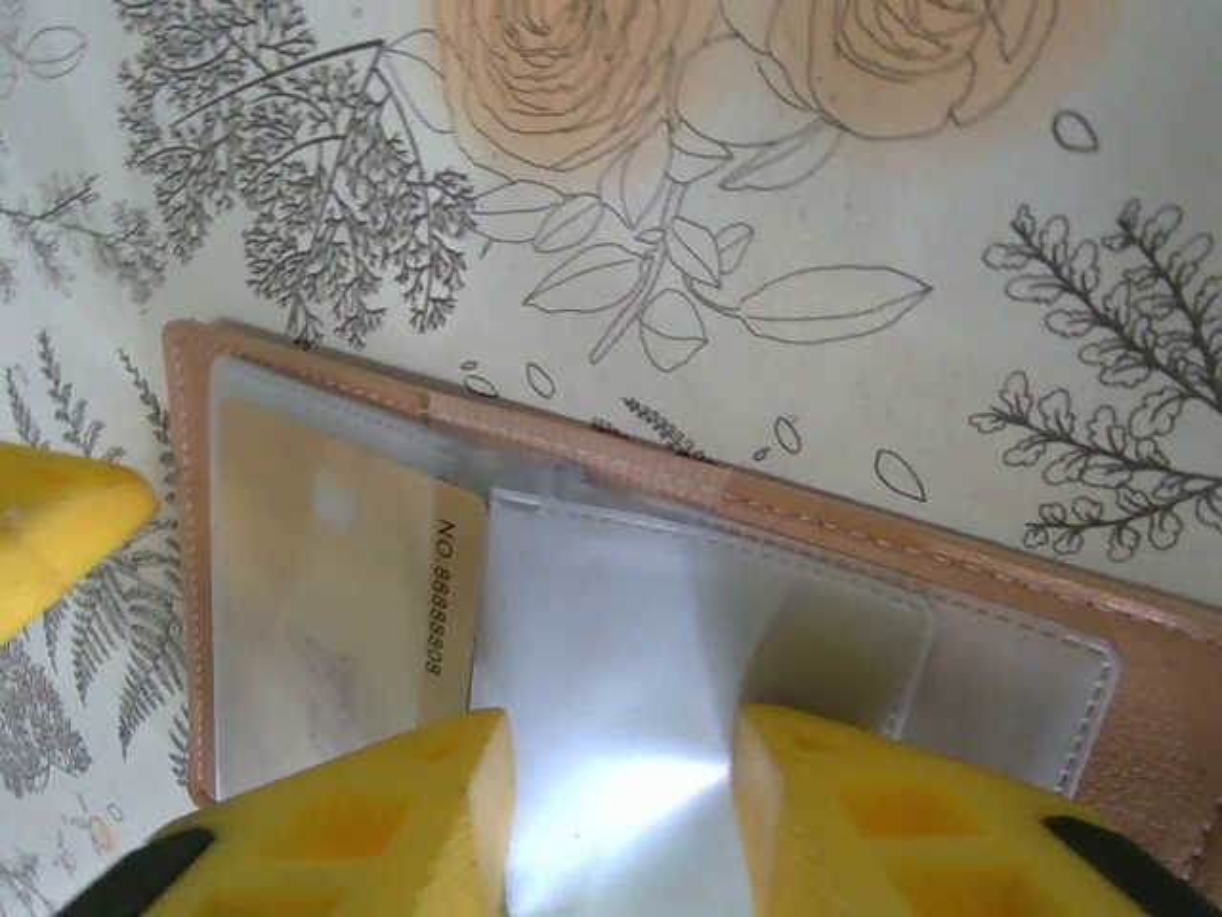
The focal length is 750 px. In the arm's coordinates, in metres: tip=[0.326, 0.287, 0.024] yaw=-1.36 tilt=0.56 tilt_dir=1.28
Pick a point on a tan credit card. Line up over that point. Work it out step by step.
Tan credit card: at (346, 553)
Going straight down, the gripper lands at: (644, 722)
Error right in the picture ~ -0.049 m
Error up in the picture ~ 0.018 m
Picture right, in the arm's axes = (cos(yaw), sin(yaw)) = (cos(-1.36), sin(-1.36)) = (0.209, -0.978)
Picture up, in the arm's axes = (-sin(yaw), cos(yaw)) = (0.978, 0.209)
Move = error right * picture right + error up * picture up = -0.049 * (0.209, -0.978) + 0.018 * (0.978, 0.209) = (0.007, 0.052) m
New position = tip + move = (0.326, 0.287) + (0.007, 0.052) = (0.333, 0.339) m
Length of the move = sqrt(0.007**2 + 0.052**2) = 0.052 m
Already lined up (within 0.02 m)? 0.052 >= 0.02, so no
